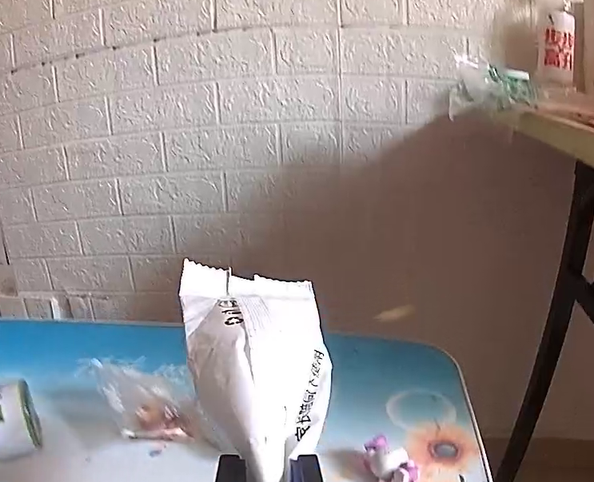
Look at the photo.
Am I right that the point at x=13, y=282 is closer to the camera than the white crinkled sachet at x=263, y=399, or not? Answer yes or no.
No
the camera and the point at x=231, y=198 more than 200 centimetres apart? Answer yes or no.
No
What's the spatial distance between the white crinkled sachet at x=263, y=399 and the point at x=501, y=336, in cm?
My estimate is 81.8 centimetres.
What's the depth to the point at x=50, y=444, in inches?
10.5 inches.
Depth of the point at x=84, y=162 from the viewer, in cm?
It's 82.5 centimetres away.
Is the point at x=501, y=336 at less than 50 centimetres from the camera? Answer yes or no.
No
